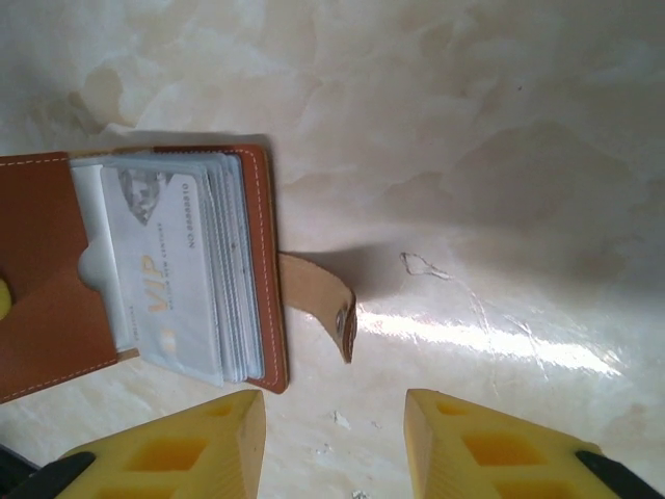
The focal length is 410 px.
For the fingers to line up with the wallet, the hand should shift 12.4 centimeters to the left.
The sideways and vertical offset from the gripper's axis to the pale credit card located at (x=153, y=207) is 7.2 centimeters to the left and 1.9 centimeters up.
The approach depth from the fingertips to the pale credit card is about 8.5 centimeters.
The forward offset of the wallet from the gripper's fingertips along the gripper's axis is 7.9 centimeters.
